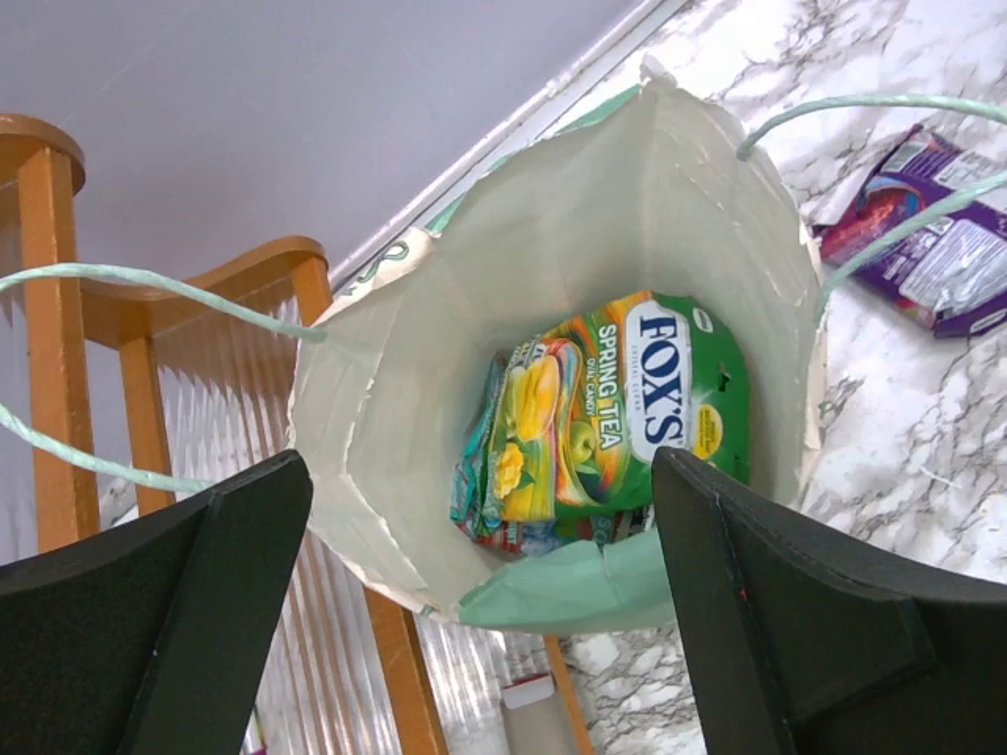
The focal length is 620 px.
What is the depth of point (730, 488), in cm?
11.3
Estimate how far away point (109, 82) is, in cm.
34.0
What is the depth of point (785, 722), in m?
0.080
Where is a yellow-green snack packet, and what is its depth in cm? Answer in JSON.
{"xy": [638, 376], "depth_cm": 32.0}
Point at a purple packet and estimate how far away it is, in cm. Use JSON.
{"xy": [941, 274], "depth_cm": 38.7}
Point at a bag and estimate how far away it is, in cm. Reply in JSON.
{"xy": [638, 200], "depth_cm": 31.7}
